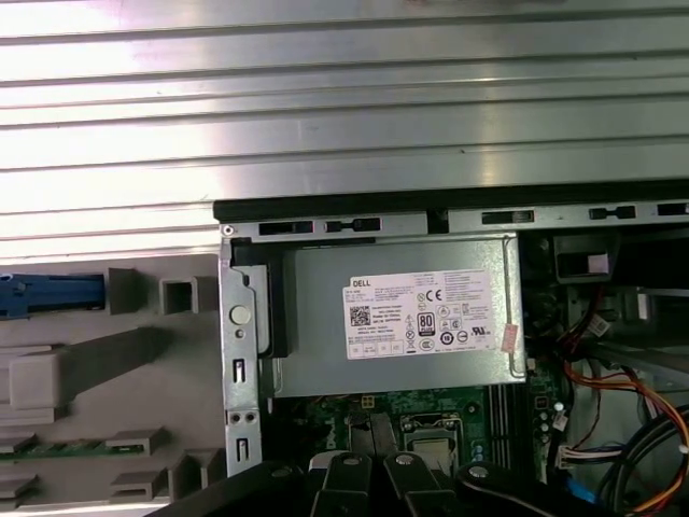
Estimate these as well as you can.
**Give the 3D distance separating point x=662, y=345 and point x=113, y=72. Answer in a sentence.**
The distance is about 0.540 m.

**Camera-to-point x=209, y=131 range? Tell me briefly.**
Roughly 0.383 m.

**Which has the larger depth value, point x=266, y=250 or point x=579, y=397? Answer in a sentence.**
Point x=579, y=397 sits farther back.

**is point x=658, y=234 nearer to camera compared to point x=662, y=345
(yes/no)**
yes

